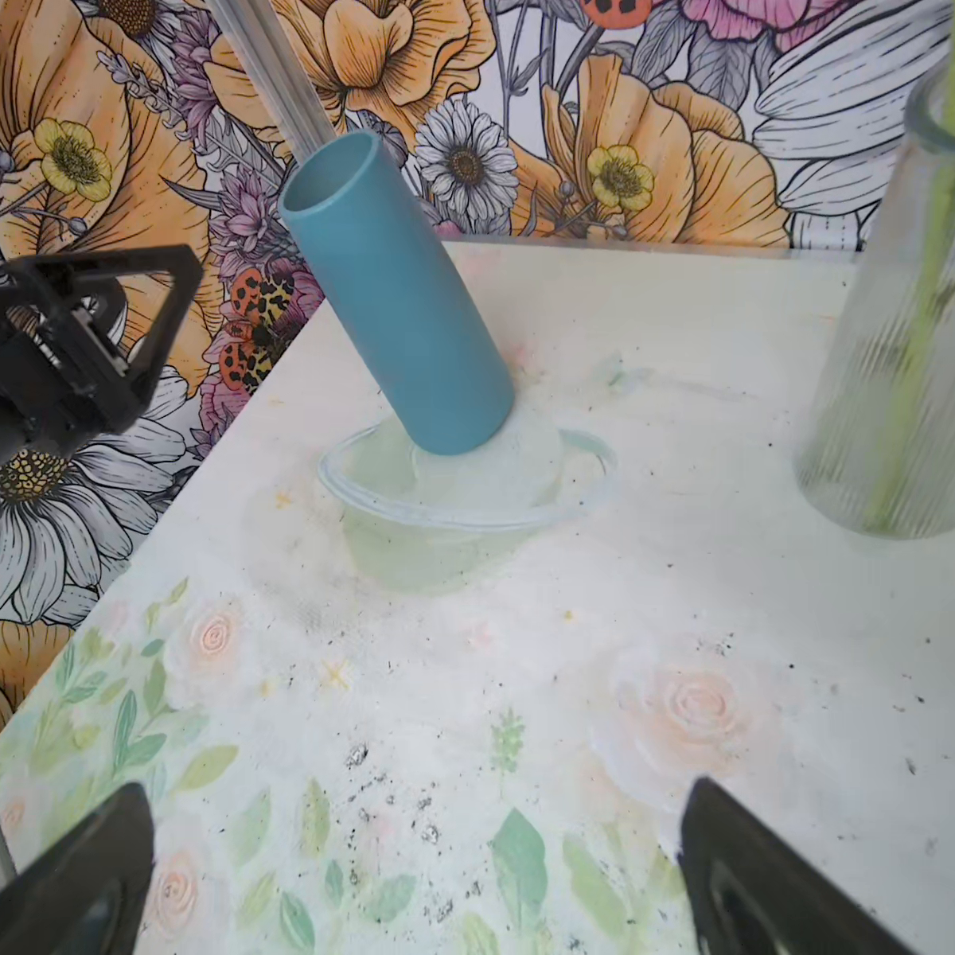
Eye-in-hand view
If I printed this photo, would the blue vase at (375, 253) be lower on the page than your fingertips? no
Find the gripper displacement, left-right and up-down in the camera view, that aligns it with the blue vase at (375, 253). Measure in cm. 3 left, 7 up
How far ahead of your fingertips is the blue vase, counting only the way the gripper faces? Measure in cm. 28
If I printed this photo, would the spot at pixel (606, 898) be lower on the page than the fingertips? yes
